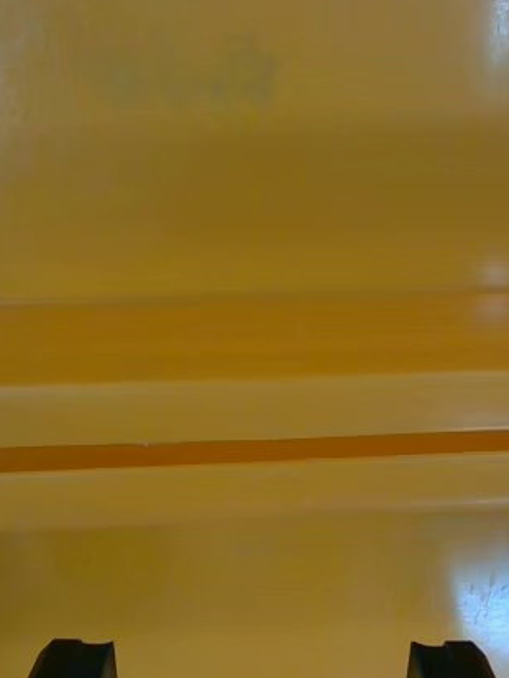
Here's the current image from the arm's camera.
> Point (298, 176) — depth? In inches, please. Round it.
8
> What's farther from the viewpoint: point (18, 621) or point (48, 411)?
point (18, 621)
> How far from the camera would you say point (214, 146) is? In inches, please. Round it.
8
